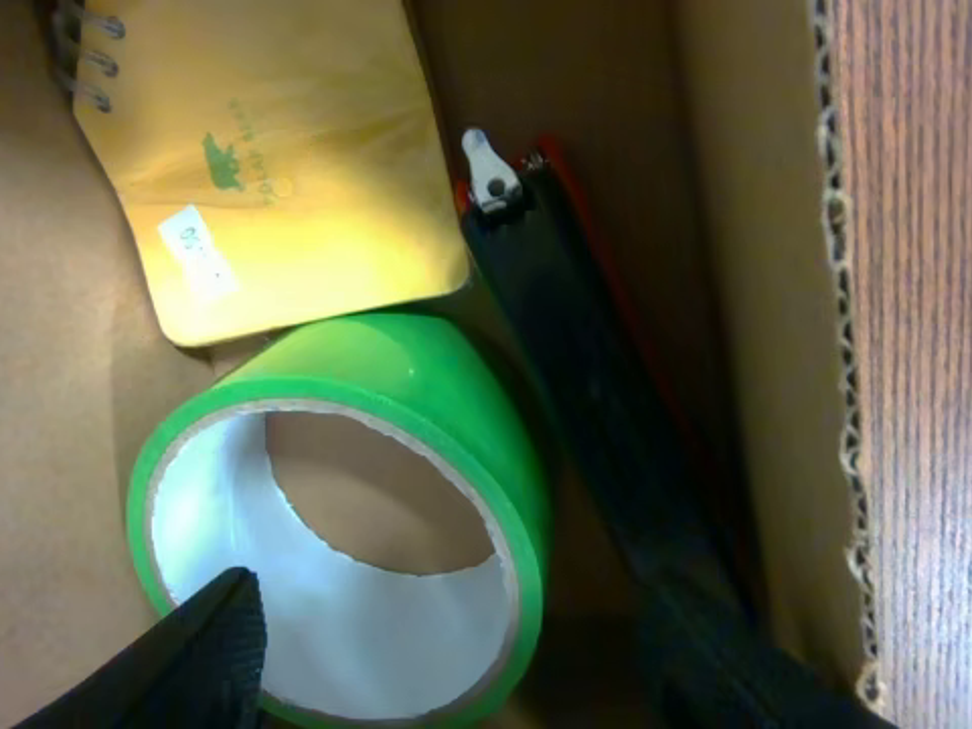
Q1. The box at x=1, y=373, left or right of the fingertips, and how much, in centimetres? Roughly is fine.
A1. Left 9 cm.

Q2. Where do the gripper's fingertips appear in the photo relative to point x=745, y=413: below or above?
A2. Below.

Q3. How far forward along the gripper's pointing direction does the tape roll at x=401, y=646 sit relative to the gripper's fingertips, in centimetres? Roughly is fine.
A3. Roughly 4 cm.

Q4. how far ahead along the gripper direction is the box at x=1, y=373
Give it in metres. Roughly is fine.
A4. Roughly 0.04 m.

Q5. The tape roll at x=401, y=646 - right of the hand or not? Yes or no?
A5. No.

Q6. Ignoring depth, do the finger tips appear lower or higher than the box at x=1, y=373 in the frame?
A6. Lower.

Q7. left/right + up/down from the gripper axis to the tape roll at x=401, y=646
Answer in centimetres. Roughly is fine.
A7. Left 1 cm, then down 6 cm.

